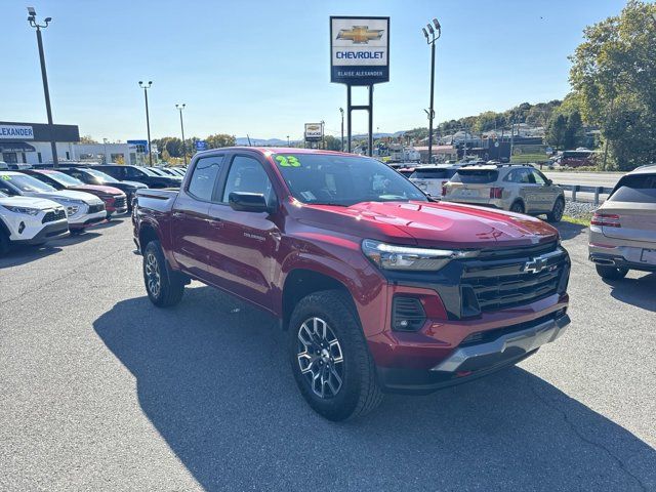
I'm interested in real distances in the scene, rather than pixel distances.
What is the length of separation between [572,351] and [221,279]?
354cm

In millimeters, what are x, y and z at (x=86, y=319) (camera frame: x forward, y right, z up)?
(5438, -2940, -892)

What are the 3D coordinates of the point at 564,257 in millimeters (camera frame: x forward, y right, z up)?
(3471, 1836, -92)

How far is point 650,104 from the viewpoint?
43656mm

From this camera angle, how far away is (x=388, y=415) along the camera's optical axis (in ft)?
10.9

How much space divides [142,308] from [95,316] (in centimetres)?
57

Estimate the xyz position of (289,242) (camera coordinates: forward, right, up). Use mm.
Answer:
(3494, -301, 28)

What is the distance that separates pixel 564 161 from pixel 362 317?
229 feet

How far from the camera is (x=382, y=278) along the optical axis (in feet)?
9.02

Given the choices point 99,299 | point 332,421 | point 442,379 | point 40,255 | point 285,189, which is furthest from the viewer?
point 40,255

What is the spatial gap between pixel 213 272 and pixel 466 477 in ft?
9.96

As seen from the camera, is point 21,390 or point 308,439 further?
point 21,390

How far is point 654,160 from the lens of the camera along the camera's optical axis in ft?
145

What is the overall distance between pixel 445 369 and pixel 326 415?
99 centimetres

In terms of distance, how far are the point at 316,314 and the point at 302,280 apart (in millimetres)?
430

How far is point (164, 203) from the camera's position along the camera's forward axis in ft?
18.3

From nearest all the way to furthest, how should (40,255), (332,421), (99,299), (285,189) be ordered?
(332,421) < (285,189) < (99,299) < (40,255)

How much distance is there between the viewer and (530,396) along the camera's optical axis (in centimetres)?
357

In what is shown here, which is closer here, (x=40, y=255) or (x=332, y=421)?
(x=332, y=421)

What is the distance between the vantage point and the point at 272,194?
3.84 meters

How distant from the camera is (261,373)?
399 centimetres

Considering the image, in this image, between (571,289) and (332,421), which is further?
(571,289)

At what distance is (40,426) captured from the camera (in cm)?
313
